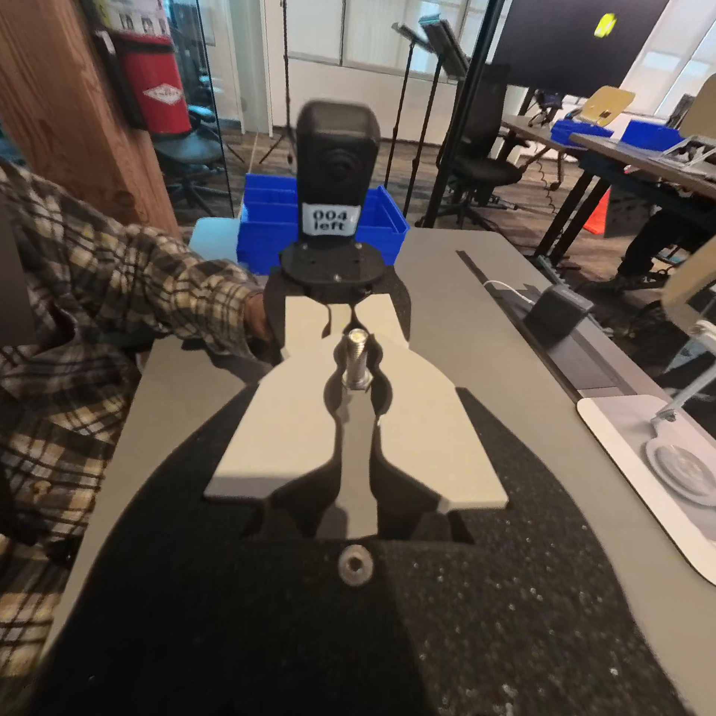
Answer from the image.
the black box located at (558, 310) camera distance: 52.7 cm.
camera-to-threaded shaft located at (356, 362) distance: 14.5 cm.
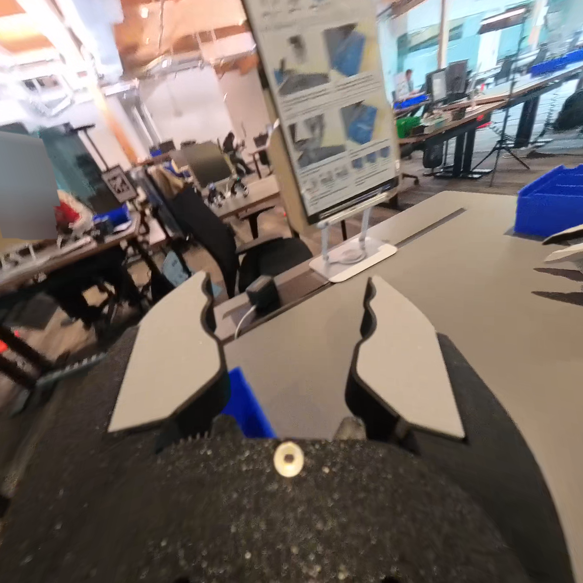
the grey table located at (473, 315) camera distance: 45.4 cm.
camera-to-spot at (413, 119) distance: 220.1 cm.
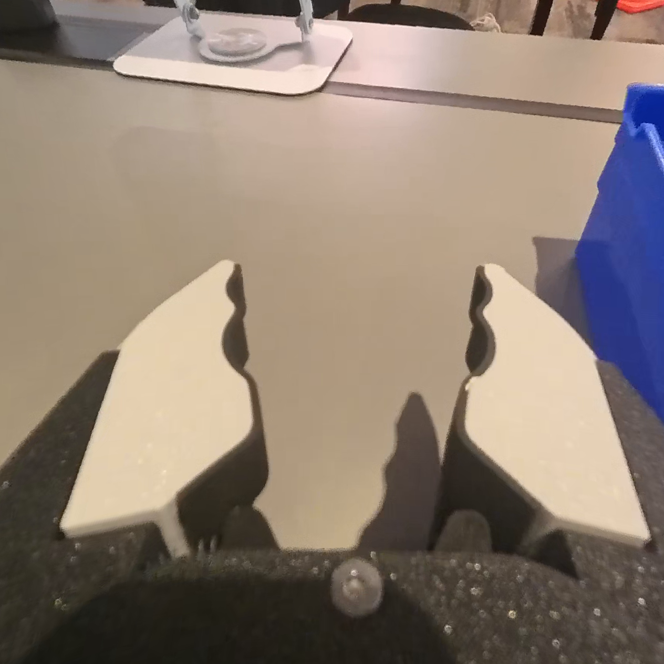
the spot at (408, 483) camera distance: 19.1 cm.
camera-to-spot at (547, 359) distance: 8.6 cm.
